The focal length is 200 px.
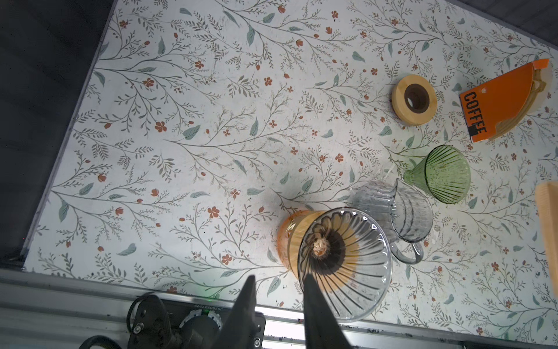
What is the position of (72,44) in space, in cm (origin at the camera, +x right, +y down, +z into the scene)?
(-34.6, -20.4, 32.7)

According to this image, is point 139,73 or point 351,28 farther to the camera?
point 351,28

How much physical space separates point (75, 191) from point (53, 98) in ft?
0.49

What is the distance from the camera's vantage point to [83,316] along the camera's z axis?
0.954 feet

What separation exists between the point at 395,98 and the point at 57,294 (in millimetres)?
653

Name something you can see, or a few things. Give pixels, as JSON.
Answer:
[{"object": "clear dripper", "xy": [343, 262]}]

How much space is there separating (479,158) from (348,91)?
0.35 m

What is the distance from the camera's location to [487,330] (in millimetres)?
410

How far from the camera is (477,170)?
448mm

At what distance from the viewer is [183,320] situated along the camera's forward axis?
1.009ft

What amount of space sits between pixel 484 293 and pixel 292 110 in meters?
0.54

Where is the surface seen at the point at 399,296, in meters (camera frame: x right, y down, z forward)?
(0.235, 0.223, 0.383)

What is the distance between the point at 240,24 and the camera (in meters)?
0.38

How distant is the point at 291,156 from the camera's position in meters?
0.37

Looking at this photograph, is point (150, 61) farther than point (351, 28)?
No

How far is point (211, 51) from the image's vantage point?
0.36 metres

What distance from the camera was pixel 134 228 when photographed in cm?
31.3

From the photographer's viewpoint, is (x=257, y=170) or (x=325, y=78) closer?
(x=257, y=170)
